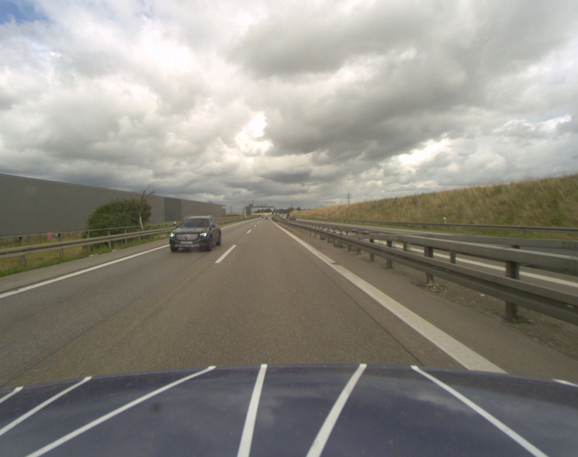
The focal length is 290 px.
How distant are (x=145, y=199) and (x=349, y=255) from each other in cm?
2227

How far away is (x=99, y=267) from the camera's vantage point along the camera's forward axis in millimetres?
10003

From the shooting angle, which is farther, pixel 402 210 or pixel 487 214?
pixel 402 210

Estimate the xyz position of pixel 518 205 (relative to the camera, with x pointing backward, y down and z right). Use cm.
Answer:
(-3275, -245, 2360)

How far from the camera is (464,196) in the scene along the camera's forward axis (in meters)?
44.9

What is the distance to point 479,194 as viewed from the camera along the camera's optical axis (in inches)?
1636

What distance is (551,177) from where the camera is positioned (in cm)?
3445

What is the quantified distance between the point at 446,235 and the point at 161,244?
2072cm

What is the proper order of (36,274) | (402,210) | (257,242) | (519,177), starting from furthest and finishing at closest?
(402,210) > (519,177) > (257,242) > (36,274)

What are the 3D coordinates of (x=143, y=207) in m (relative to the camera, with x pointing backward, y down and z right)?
(-26.02, -1.89, -13.67)

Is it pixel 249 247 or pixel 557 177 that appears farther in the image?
pixel 557 177

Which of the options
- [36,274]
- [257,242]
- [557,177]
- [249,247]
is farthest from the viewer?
[557,177]

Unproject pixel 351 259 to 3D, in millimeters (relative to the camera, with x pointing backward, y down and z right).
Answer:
(-11265, 1136, 2261)

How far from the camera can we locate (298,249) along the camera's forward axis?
47.5ft

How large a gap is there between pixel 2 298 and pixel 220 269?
5286 mm

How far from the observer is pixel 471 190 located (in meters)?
45.4

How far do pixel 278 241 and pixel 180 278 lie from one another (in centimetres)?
1131

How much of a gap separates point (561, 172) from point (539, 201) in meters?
5.24

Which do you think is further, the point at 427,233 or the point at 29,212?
the point at 29,212

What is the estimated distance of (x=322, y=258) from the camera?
1159 centimetres

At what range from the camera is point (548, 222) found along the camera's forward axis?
27.0 metres

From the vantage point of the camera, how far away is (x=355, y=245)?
1017 centimetres

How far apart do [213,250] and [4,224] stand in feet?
250
